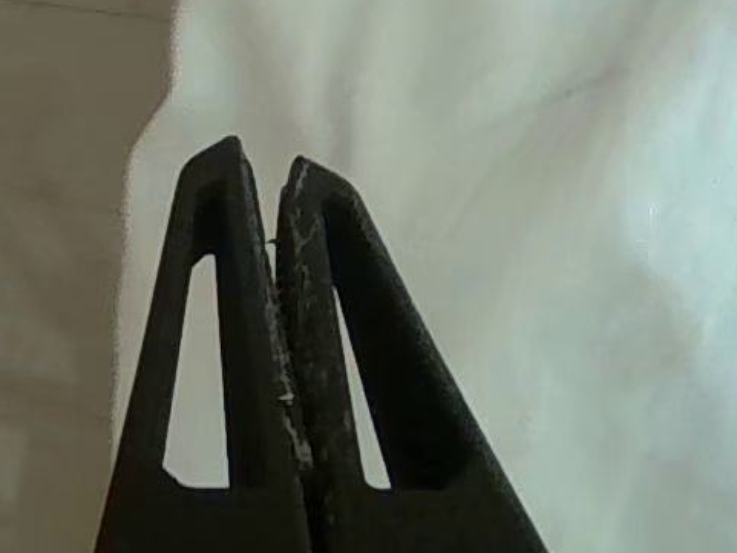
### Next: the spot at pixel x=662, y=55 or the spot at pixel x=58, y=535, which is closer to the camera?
The spot at pixel x=662, y=55.

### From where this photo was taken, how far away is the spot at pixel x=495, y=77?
28.2 cm.

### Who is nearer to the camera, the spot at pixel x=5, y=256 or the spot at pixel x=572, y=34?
The spot at pixel x=572, y=34.

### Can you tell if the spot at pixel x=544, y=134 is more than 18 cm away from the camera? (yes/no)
Yes.

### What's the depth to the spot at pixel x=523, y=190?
27.3 cm.

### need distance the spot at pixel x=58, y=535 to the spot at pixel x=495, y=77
83.4 cm.

